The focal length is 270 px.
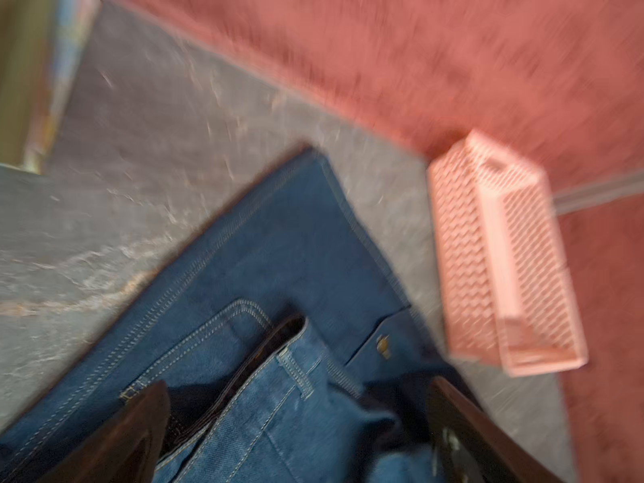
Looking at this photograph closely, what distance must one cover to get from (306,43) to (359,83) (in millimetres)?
96

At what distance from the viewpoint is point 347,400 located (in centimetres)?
30.9

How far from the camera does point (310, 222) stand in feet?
1.151

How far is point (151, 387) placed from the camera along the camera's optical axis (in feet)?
0.273

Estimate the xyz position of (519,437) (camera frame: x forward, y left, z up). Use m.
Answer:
(0.498, -0.332, -0.311)

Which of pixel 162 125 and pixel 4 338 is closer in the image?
pixel 4 338

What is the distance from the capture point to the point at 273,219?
0.321 meters

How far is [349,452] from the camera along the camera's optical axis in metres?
0.301

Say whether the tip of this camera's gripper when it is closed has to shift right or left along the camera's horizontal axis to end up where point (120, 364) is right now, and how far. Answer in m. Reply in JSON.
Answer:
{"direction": "left", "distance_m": 0.155}

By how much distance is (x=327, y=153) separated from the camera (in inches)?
15.57

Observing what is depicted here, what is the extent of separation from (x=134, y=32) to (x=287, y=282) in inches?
12.05

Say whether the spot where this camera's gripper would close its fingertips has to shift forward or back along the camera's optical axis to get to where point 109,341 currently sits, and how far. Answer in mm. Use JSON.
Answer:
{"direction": "forward", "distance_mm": 111}

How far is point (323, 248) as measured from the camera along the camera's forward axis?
0.355 meters

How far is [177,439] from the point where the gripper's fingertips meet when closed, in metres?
0.178

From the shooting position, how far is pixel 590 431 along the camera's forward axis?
619 mm

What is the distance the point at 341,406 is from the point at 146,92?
38.1 centimetres

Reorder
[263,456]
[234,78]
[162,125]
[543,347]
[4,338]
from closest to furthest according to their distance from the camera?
1. [4,338]
2. [263,456]
3. [162,125]
4. [234,78]
5. [543,347]

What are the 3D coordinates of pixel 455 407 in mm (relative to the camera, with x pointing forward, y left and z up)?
(82, -38, -44)

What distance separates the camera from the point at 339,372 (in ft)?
1.029

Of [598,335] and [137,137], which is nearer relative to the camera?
[137,137]

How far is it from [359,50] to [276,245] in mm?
262

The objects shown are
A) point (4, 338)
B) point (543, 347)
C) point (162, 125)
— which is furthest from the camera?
point (543, 347)

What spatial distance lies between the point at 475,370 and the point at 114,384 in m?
0.503

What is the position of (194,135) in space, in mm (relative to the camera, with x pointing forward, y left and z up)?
(288, 142, 110)

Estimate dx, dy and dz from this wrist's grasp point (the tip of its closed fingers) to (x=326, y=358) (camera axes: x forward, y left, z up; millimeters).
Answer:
(204, -13, -68)

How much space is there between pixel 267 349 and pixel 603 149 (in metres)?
0.682

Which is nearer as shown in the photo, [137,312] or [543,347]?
[137,312]
